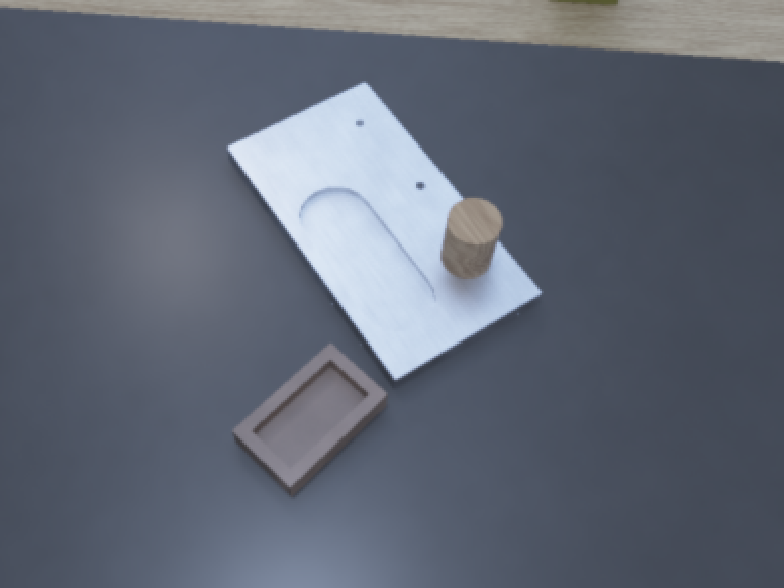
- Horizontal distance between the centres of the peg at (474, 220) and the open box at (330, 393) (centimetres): 13.9 centimeters
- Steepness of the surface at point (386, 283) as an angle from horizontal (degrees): 0°
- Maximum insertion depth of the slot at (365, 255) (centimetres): 0.5 centimeters
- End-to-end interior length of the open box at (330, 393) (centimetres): 6.1 centimeters
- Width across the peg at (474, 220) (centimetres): 3.2 centimeters
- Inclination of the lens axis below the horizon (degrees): 60°
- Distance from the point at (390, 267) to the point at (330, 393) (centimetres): 9.1 centimeters
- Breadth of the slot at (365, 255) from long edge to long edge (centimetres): 4.6 centimeters
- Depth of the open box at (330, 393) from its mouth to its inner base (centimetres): 1.0 centimeters
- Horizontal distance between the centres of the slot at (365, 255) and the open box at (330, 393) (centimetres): 10.9 centimeters
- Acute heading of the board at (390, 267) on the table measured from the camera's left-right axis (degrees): 56°
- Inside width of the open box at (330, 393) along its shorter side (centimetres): 3.1 centimeters
